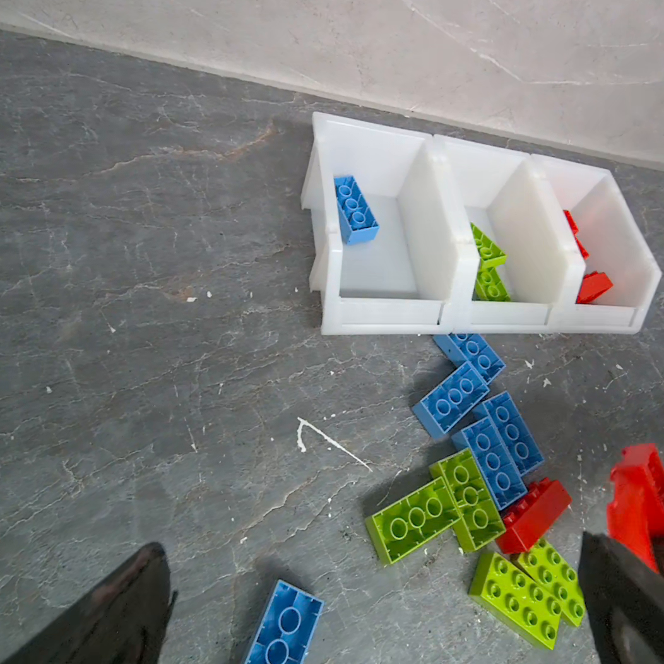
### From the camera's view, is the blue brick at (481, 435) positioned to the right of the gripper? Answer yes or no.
yes

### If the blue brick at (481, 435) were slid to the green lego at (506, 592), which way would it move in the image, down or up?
down

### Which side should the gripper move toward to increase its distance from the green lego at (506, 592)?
left

